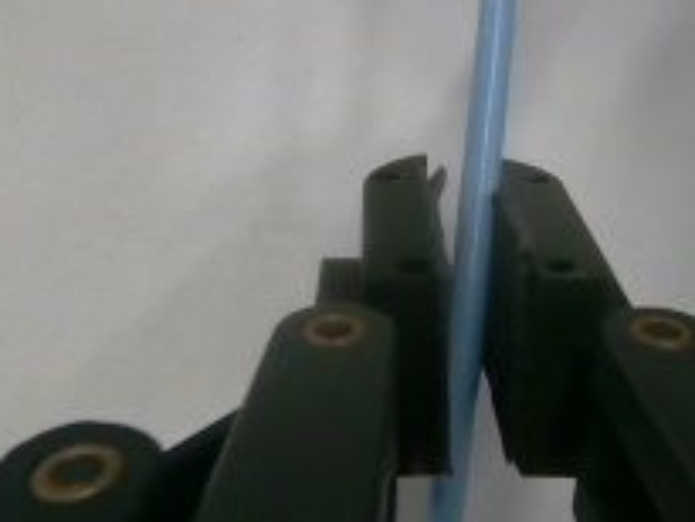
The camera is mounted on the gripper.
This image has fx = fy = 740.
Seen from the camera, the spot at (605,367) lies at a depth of 70 millimeters.
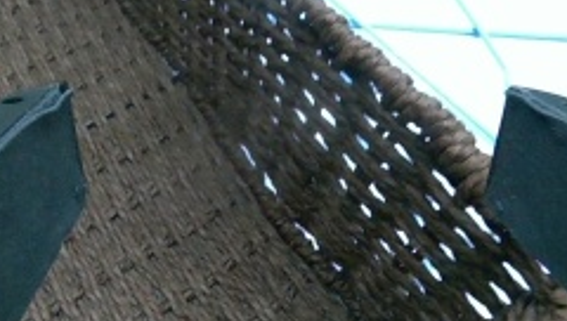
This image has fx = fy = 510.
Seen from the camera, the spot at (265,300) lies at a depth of 221 millimeters.
